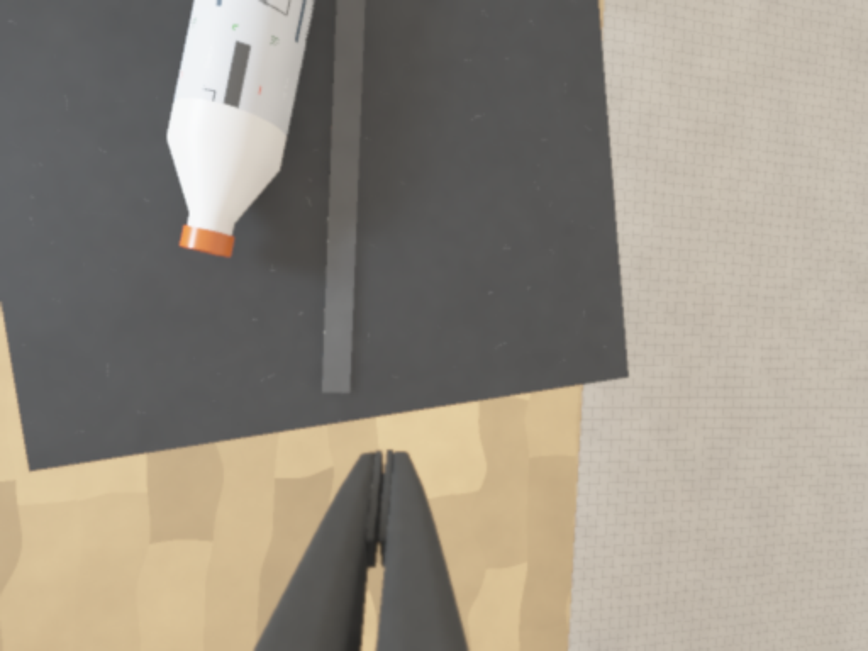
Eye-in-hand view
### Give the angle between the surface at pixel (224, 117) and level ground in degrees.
Around 3°

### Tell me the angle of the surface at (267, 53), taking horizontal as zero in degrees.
Around 30°

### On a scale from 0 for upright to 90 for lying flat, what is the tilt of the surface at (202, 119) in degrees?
Around 73°

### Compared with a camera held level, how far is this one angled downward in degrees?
Around 77°

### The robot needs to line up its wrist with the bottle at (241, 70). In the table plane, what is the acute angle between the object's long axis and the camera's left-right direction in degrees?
Around 78°

